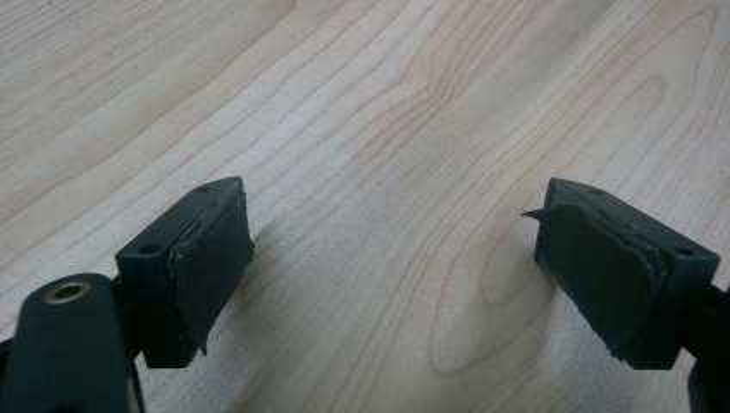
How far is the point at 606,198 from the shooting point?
7.7cm

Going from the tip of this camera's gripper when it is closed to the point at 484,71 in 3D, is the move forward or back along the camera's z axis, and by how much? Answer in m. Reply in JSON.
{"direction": "forward", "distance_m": 0.018}

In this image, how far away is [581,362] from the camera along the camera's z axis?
9.1 cm

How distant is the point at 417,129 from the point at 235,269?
0.07 m

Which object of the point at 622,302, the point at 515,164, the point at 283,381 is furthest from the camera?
the point at 515,164

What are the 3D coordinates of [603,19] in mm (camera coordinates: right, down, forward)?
(91, -71, 141)

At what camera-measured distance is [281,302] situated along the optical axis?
97mm

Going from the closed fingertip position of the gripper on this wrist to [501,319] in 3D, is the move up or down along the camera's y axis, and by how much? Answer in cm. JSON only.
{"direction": "down", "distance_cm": 2.7}

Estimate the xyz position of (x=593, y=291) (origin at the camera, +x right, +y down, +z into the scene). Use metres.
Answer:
(0.044, 0.017, 0.072)

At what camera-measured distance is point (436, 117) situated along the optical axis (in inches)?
4.77

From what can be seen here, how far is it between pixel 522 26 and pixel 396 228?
9.5 cm

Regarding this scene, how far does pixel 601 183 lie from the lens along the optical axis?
0.11m

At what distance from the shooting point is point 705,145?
11.8 centimetres

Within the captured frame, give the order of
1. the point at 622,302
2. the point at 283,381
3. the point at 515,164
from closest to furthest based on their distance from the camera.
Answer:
the point at 622,302 → the point at 283,381 → the point at 515,164

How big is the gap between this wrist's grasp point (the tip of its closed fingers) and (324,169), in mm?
26

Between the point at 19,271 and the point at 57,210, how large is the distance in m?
0.02

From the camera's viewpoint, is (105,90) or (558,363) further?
(105,90)

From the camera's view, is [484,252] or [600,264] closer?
[600,264]

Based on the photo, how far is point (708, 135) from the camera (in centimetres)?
11.9

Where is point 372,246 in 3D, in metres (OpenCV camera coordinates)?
(0.002, 0.011, 0.103)

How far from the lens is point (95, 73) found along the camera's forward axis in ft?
0.42

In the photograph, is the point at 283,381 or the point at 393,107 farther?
the point at 393,107

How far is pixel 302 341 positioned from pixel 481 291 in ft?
0.16

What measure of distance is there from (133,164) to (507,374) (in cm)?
12.0

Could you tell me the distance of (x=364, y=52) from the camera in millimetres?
133

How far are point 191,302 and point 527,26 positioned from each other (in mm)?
144

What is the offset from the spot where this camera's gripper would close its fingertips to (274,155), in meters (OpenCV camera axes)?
(-0.038, -0.018, 0.003)
